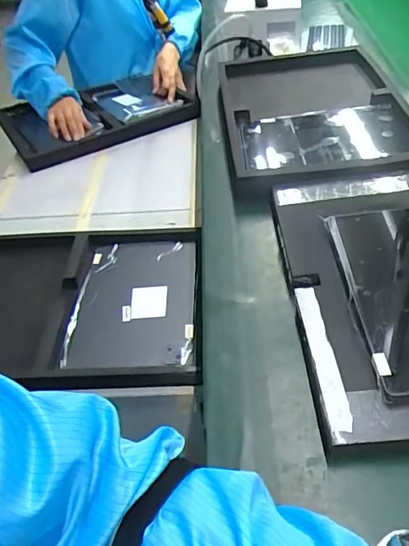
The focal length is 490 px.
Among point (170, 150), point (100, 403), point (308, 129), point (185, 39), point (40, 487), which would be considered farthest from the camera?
point (185, 39)

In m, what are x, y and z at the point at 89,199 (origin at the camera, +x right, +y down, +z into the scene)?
(-0.217, -0.138, 0.928)

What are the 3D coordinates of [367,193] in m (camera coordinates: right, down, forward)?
(0.219, -0.106, 0.647)

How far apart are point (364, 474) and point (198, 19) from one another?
112.9 cm

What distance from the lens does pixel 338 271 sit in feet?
1.708

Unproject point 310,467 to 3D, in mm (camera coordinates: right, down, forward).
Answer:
(91, 166, 407)

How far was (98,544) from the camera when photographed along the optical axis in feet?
1.045

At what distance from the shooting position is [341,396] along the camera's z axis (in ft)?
1.413

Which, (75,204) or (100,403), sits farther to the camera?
(75,204)

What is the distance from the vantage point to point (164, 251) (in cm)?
78.2

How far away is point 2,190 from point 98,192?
183mm

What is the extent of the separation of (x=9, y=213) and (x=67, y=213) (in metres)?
0.104

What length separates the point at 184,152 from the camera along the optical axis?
101.5 centimetres

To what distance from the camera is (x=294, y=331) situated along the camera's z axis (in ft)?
1.691

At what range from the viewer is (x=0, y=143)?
235.8 centimetres

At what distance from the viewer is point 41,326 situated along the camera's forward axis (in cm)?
71.9

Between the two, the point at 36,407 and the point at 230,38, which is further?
the point at 230,38

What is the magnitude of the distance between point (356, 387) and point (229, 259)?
9.45 inches

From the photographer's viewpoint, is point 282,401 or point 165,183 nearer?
point 282,401

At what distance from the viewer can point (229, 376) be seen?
48.3 centimetres

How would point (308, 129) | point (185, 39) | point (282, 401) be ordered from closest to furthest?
point (282, 401) < point (308, 129) < point (185, 39)

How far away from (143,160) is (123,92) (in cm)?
29.4

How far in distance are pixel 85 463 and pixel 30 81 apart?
3.137 feet
